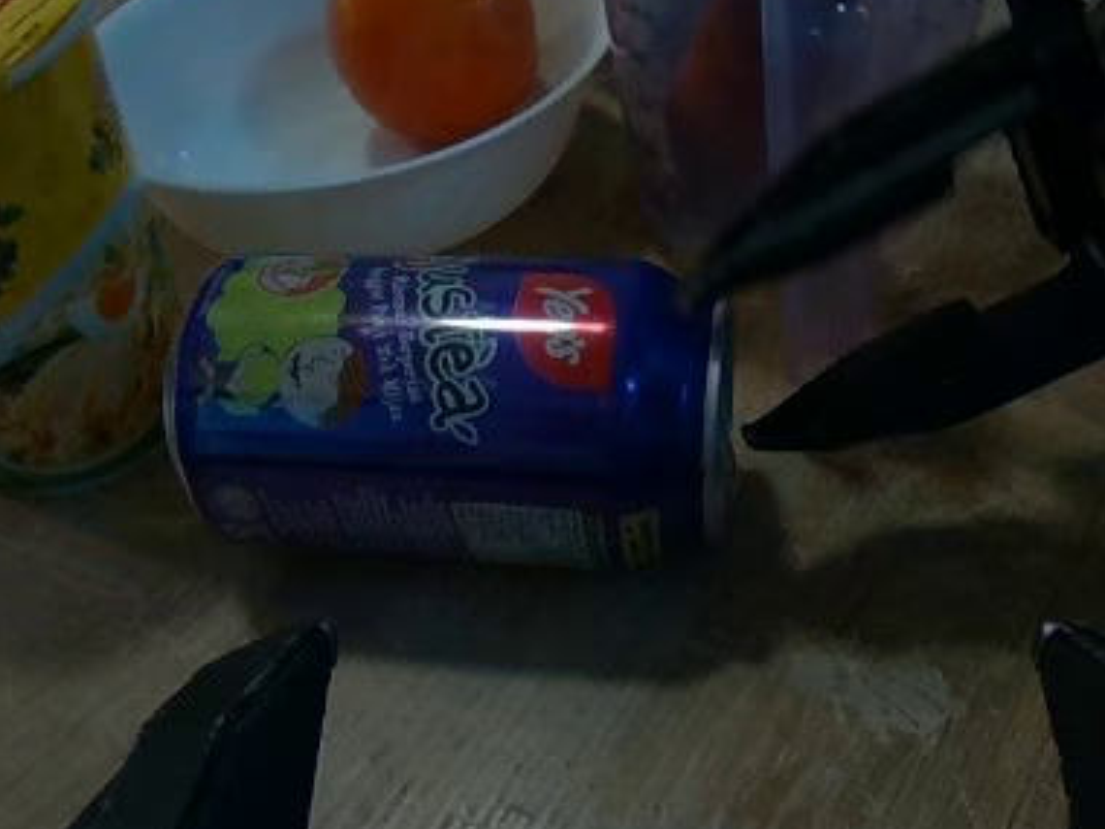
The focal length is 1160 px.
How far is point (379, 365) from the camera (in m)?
0.23
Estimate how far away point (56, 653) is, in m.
0.26
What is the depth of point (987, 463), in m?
0.28
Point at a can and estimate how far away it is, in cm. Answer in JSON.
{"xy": [487, 408], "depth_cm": 22.8}
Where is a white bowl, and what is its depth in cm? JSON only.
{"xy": [260, 158], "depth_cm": 37.7}
